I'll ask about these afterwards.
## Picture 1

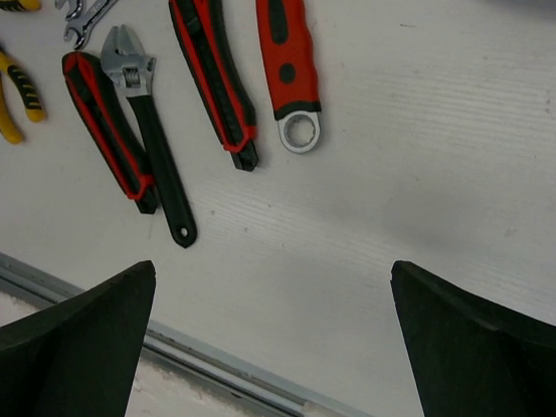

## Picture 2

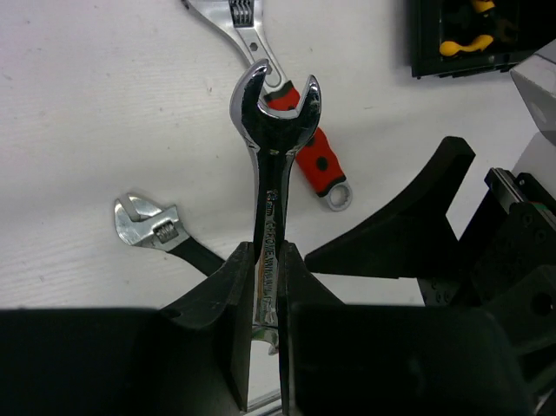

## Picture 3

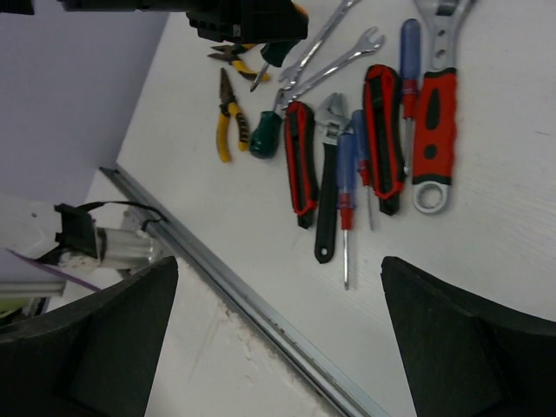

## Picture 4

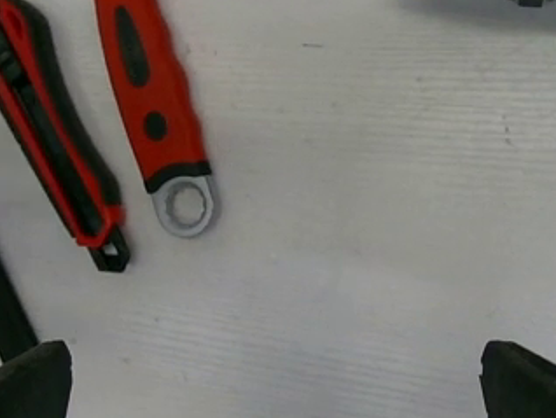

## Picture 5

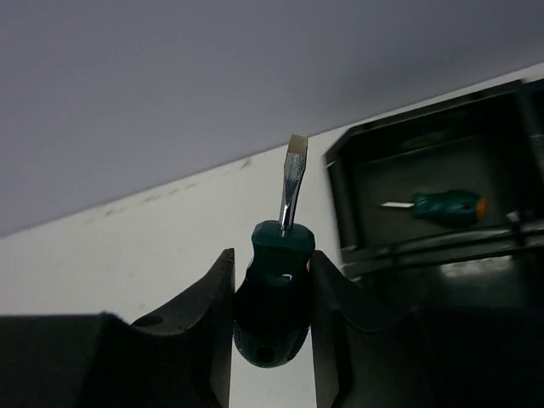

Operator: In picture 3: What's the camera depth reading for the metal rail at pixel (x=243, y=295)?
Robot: 43.9 cm
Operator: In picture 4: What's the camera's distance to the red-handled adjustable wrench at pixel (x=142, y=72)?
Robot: 33.0 cm
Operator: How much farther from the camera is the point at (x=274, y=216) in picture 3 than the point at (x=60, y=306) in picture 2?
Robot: 15.9 cm
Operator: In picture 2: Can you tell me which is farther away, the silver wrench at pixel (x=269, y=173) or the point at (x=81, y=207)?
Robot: The point at (x=81, y=207)
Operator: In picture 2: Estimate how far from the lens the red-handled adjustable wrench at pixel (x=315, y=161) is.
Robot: 31.4 cm
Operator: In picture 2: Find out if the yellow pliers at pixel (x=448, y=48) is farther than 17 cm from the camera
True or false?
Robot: True
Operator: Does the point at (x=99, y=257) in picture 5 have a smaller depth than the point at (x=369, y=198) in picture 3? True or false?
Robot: False
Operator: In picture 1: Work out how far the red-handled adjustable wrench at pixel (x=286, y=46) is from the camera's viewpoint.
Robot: 26.7 cm
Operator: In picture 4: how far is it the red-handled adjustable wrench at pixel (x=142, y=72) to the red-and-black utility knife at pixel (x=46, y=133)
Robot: 5.9 cm
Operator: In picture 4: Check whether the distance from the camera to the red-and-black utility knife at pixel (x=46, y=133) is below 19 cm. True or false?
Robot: False
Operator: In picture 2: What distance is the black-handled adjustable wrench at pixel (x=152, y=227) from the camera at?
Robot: 27.4 cm
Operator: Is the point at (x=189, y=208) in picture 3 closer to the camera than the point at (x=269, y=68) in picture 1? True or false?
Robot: False
